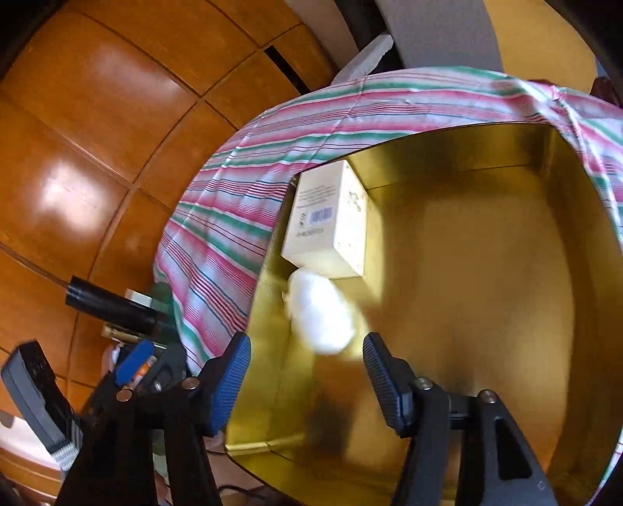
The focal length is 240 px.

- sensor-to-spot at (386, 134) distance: 26.1 centimeters.
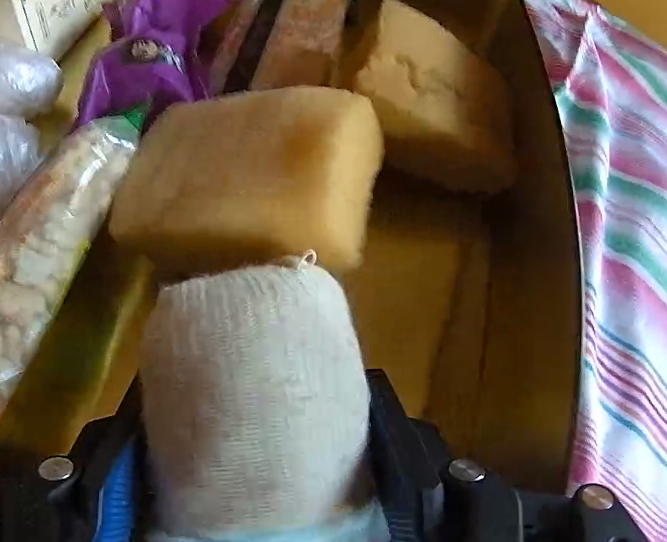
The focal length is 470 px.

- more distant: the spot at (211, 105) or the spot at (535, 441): The spot at (211, 105).
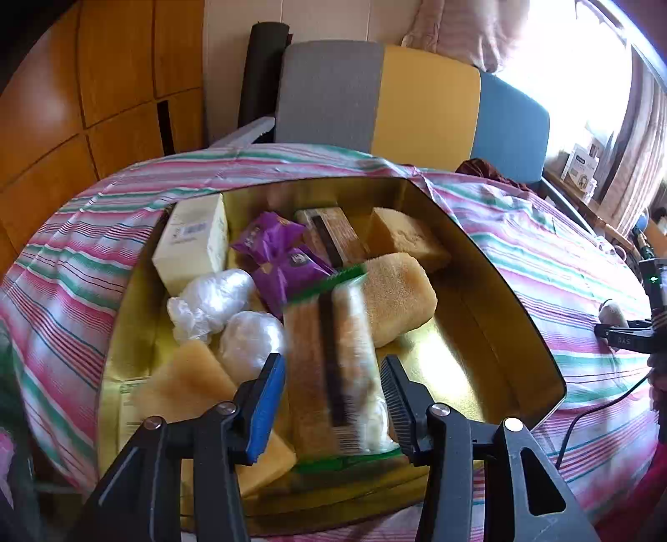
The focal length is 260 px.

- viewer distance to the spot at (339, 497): 11.2 centimeters.
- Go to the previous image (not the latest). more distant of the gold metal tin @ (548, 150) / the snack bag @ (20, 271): The gold metal tin.
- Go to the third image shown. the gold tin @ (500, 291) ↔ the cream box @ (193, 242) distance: 24.4 centimeters.
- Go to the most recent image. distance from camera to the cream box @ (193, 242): 17.7 centimeters.
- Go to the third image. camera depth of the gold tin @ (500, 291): 17.0 centimeters.
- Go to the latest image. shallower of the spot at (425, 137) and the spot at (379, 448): The spot at (379, 448).
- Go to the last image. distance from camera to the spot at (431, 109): 70.1 centimeters.
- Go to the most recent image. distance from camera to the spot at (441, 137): 75.8 centimeters.
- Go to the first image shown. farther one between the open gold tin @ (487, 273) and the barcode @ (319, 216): The barcode.
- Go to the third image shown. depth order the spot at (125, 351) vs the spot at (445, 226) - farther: The spot at (445, 226).
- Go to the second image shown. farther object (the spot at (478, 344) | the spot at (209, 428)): The spot at (478, 344).
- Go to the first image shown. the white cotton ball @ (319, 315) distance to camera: 17.3 centimeters.
